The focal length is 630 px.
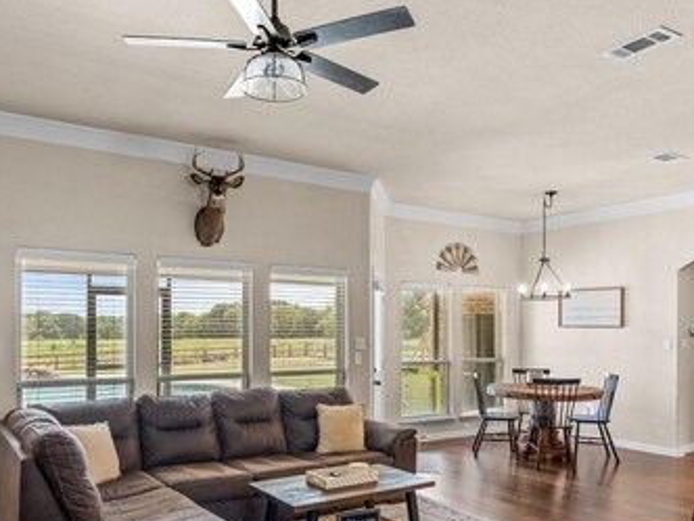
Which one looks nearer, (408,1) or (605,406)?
(408,1)

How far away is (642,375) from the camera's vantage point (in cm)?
745

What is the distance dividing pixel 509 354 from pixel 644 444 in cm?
212

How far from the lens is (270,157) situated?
19.1 ft

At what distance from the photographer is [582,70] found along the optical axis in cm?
392

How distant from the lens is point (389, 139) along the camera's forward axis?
17.3 feet

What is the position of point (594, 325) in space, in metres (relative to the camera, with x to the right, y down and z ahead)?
(3.12, 0.85, 8.02)

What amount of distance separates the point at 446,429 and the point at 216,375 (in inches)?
149

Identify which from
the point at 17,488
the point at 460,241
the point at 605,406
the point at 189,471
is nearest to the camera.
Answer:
the point at 17,488

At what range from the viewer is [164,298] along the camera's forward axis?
528 centimetres

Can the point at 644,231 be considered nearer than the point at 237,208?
No

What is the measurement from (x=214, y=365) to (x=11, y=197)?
2069mm

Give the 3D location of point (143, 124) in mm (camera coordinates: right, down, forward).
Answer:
(-1564, -1018, 4910)

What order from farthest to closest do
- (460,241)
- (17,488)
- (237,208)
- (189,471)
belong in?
1. (460,241)
2. (237,208)
3. (189,471)
4. (17,488)

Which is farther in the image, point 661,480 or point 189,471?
point 661,480

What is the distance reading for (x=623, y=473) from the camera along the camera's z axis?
6139mm

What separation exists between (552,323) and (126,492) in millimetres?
6401

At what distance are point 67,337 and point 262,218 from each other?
197 centimetres

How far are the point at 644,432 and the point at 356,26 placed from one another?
6595 mm

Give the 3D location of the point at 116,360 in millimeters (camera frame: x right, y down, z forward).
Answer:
(-1885, 826, 5017)

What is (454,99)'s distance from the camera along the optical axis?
4.39 meters

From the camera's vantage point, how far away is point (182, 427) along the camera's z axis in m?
4.57

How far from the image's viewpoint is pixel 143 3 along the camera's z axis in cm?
311
